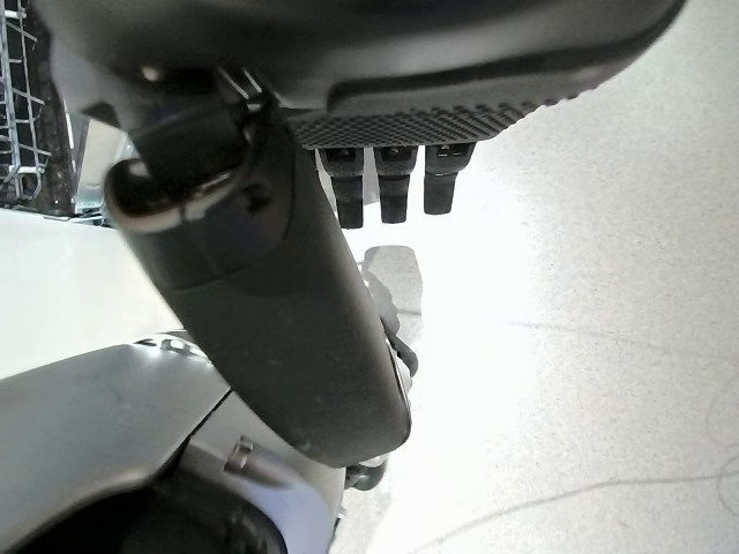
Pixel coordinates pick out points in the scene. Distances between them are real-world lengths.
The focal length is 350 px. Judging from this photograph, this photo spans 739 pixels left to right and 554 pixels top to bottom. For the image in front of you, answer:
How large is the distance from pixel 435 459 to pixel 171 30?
71.2 centimetres

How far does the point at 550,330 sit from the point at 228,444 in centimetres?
64.0

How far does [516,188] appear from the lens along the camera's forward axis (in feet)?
2.100

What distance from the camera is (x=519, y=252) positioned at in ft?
2.086

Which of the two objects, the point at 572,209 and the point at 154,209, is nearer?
the point at 154,209

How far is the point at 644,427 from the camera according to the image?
60.5cm

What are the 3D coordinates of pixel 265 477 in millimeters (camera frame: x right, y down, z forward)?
(-29, 54, 100)

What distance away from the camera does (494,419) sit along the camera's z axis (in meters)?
0.632

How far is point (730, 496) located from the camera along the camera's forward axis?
0.585 meters

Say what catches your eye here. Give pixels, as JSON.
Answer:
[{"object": "pale floor", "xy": [576, 347]}]

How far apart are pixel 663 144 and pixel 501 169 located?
28.3cm

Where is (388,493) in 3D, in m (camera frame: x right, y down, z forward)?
(0.039, 0.383, 0.652)

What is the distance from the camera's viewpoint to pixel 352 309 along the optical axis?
7.5 centimetres

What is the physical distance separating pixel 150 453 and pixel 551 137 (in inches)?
29.23

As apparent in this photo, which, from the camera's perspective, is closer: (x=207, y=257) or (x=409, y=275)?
(x=207, y=257)

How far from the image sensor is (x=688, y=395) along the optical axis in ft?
1.963

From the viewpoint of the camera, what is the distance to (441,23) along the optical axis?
0.152 feet

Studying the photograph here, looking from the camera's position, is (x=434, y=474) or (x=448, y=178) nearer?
(x=448, y=178)
